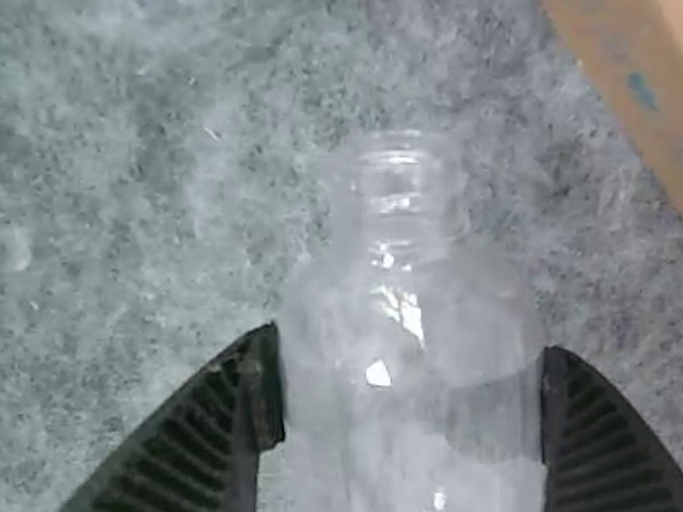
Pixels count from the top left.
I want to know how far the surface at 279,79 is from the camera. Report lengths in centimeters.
Around 16.1 cm.
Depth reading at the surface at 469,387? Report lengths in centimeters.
Around 13.2 cm.
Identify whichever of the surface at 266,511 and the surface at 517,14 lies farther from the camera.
The surface at 266,511.
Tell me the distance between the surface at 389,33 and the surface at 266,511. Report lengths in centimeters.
Around 11.2 cm.
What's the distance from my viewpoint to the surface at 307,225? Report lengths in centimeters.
Around 16.9 cm.
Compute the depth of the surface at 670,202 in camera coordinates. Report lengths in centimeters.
Around 16.8 cm.
